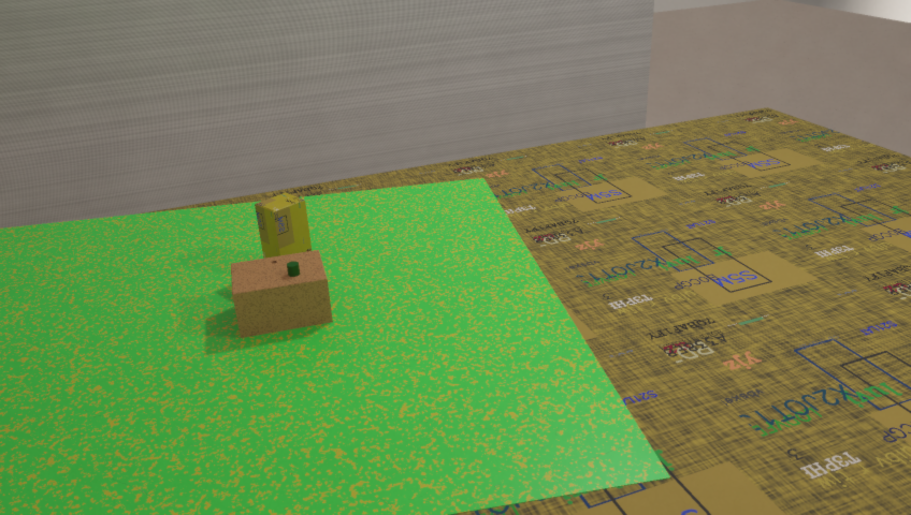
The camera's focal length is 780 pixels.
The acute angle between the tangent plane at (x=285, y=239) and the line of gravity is 0°.
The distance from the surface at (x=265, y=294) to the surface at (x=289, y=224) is 8 cm.
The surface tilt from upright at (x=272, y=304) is 0°.
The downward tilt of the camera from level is 27°.
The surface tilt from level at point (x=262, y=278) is 0°.
